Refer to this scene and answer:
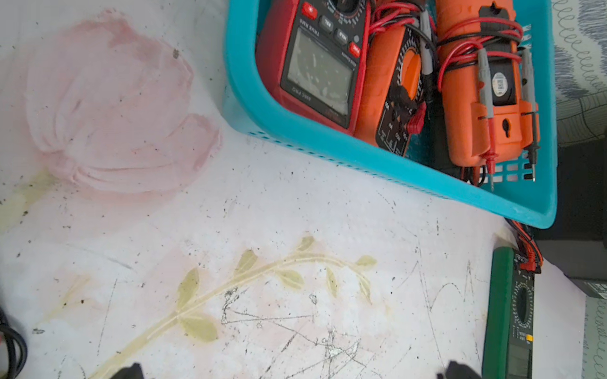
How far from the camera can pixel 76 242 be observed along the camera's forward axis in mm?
178

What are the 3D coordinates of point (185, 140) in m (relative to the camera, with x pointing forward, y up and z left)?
(0.220, 0.032, 0.082)

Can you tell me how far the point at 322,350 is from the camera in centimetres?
26.8

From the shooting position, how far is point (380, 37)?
0.276 m

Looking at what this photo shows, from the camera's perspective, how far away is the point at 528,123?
306 mm

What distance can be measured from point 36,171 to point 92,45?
3.09 inches

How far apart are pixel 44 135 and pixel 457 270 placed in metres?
0.426

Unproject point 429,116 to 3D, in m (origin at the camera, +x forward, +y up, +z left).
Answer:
(0.349, 0.073, -0.134)

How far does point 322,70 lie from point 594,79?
49.5 centimetres

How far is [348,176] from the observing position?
1.007ft

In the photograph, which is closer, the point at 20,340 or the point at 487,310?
the point at 20,340

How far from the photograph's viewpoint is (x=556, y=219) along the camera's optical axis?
47.0 centimetres

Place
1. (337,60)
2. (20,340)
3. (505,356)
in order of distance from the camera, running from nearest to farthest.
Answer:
(20,340)
(337,60)
(505,356)

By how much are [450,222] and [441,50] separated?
0.637 feet

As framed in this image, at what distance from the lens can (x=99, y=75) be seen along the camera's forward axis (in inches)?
7.67

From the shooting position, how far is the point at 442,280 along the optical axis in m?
0.379

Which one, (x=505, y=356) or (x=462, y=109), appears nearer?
(x=462, y=109)

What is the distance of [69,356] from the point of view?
169 millimetres

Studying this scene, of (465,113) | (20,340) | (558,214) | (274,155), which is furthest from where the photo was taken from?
(558,214)

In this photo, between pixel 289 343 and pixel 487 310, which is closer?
pixel 289 343

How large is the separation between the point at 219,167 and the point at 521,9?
1.234ft

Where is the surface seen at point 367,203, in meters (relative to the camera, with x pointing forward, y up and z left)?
(0.319, -0.013, -0.063)

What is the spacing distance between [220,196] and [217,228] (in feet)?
0.071
